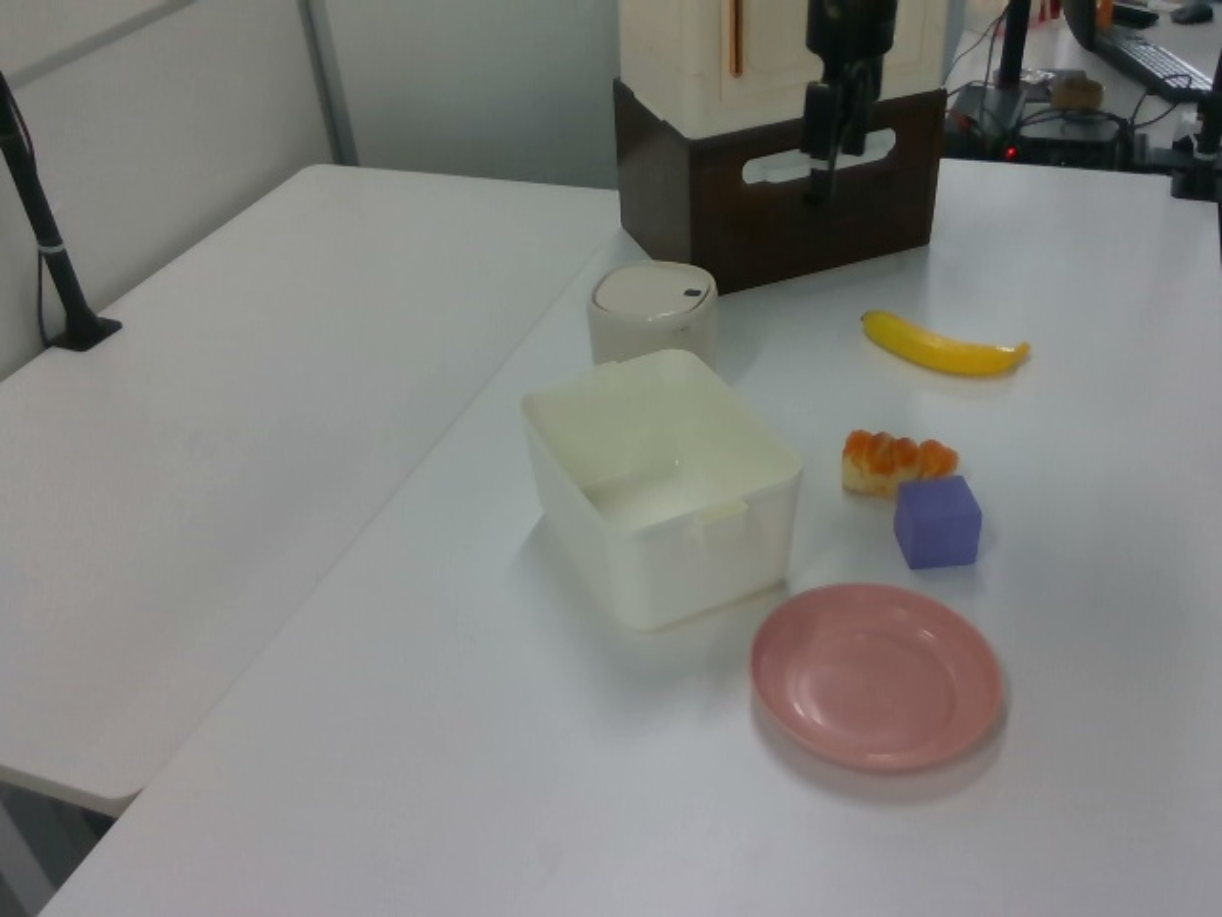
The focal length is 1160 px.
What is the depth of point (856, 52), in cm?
97.3
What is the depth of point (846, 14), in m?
0.956
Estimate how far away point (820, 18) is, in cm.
97.1
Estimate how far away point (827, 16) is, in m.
0.964
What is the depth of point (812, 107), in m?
0.980
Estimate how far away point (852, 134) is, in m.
1.098
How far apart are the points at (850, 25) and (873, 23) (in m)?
0.019
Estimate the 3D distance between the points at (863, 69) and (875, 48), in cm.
5.2
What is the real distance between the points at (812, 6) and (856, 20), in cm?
4.2
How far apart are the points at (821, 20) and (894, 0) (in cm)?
6.1
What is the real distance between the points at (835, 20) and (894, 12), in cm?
5.2
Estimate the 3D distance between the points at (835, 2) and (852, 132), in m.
0.149
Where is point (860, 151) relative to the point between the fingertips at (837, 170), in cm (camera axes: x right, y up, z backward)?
2.7, 2.4, -2.6
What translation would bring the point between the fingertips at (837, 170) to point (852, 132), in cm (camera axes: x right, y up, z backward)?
1.8, 4.1, -1.8
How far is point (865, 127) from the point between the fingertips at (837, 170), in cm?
5.3
